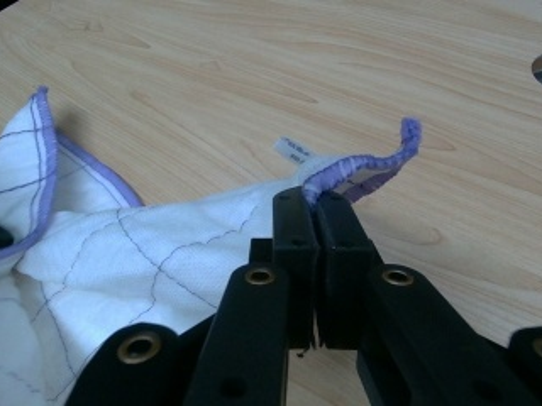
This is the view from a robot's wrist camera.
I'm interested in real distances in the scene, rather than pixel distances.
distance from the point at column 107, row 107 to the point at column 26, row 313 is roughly 0.171m
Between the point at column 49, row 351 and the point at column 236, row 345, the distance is 0.174m.
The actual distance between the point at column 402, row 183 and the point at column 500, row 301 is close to 0.080m.
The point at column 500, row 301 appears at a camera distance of 0.173m.
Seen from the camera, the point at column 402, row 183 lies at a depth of 0.217m.
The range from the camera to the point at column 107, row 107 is 0.297m.
